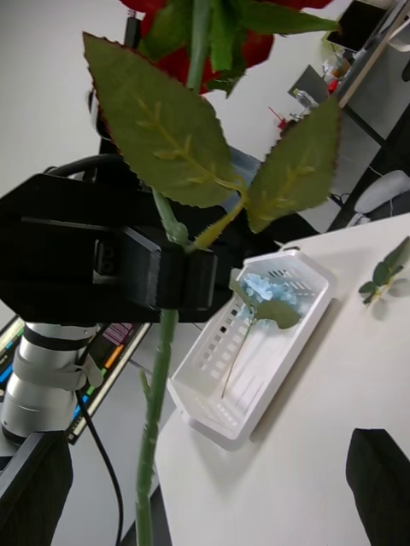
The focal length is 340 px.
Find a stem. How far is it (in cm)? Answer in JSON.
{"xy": [168, 321], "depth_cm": 12.0}
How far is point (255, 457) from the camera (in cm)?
54.5
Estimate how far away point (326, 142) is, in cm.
9.7
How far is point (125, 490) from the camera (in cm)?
230.3
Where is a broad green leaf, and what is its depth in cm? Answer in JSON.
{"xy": [174, 141], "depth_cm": 10.3}
